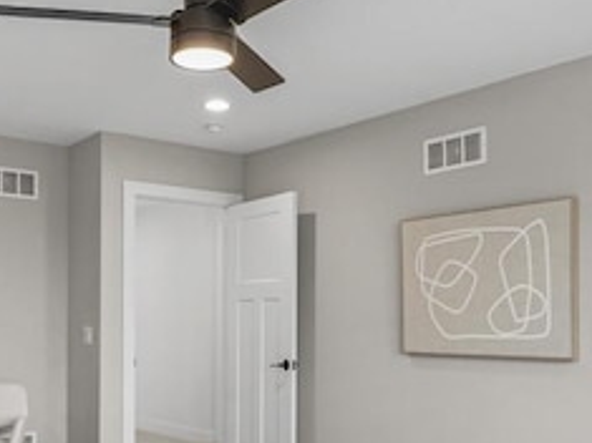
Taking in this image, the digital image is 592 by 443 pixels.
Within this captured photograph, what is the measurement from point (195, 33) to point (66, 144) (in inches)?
131

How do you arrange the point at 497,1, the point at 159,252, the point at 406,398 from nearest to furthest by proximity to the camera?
1. the point at 497,1
2. the point at 406,398
3. the point at 159,252

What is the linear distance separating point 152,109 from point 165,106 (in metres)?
0.10

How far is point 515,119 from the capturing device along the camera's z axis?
14.1ft

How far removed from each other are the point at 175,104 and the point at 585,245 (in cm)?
240

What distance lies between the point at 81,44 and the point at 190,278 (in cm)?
490

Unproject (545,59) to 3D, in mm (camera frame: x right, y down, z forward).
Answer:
(1210, -774, 4047)

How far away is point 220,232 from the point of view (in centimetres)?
793

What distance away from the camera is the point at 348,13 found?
343 cm

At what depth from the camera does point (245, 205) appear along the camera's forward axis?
5.64 metres

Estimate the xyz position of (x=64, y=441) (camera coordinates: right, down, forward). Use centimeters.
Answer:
(-167, 159, 523)

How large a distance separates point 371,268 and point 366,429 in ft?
3.41

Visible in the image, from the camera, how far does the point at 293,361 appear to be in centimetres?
510

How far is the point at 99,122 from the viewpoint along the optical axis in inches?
195

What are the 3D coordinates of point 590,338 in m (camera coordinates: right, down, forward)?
(1.42, 0.59, 3.84)

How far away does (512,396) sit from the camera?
4119 mm

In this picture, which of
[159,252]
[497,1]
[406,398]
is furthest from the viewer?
[159,252]

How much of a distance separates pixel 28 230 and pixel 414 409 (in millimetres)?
2915

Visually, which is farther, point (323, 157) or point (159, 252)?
point (159, 252)

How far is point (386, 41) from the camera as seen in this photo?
12.3 feet

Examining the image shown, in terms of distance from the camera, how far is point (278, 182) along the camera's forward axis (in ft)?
18.8
